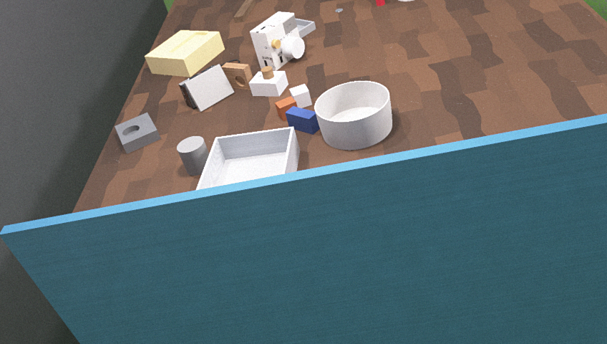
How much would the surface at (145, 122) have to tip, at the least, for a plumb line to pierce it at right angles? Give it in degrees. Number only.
0
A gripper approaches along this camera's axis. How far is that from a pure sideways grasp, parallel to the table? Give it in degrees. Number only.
36
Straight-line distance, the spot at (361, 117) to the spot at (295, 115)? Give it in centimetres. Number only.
13
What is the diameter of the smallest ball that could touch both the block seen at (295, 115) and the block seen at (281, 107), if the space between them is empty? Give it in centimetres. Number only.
2
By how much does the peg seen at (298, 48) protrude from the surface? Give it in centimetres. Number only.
3
